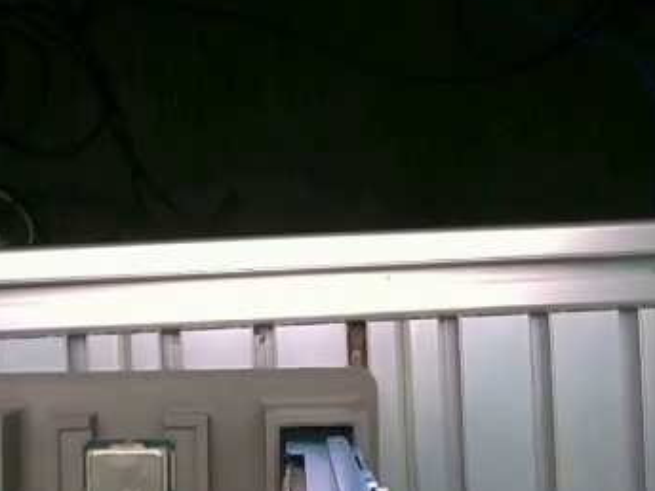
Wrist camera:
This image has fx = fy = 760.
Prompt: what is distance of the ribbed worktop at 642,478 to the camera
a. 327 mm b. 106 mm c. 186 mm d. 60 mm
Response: a.

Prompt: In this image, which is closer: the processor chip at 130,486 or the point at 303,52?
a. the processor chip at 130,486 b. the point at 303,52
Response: a.

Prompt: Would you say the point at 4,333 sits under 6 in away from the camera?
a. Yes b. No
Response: b.

